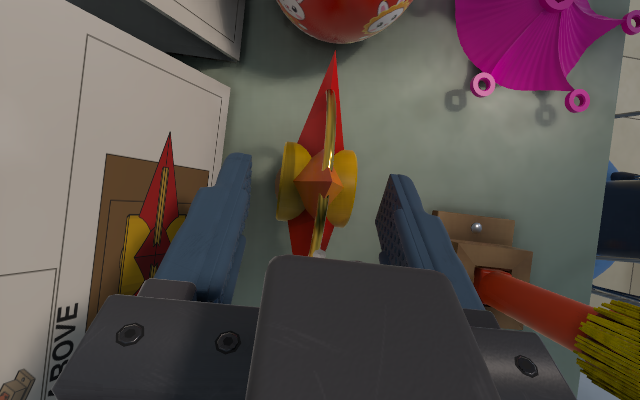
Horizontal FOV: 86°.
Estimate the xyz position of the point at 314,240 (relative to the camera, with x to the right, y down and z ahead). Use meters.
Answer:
(-0.002, 0.016, 0.133)

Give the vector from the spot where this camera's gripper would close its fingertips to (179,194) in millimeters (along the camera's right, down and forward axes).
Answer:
(-82, 1, 44)

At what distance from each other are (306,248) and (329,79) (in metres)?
0.077

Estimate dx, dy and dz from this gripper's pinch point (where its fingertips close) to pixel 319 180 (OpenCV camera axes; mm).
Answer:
(1, -2, -36)

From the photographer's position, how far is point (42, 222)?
0.457 ft

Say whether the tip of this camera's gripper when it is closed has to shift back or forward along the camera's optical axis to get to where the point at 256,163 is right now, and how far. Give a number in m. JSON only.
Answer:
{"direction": "forward", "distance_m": 0.082}

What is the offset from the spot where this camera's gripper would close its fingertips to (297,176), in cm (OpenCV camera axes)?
(-0.9, -0.6, -0.5)

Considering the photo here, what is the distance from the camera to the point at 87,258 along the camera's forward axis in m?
0.157

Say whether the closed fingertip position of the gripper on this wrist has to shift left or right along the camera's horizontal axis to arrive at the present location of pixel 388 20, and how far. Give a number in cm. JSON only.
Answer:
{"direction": "right", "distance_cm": 4.1}

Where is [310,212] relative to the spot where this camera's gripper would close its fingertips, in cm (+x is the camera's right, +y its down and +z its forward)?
(-0.3, 1.0, -0.5)

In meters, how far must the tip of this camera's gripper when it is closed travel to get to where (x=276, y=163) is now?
0.091

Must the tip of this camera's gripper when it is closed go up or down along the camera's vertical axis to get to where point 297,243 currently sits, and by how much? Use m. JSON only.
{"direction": "down", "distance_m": 0.025}

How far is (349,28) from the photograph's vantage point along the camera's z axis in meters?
0.195

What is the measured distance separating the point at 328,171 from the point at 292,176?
35 mm

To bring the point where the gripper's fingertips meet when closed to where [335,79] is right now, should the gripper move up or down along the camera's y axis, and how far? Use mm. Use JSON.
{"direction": "up", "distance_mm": 50}

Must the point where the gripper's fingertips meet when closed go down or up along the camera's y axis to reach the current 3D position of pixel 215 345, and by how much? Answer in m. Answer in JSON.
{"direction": "down", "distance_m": 0.032}

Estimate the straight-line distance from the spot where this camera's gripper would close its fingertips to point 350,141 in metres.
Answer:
0.099

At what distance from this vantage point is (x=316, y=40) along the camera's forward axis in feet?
0.795

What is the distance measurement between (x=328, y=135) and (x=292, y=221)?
5.1 centimetres

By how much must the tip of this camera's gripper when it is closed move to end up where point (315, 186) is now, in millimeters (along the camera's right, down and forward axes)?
(-1, 0, -29)
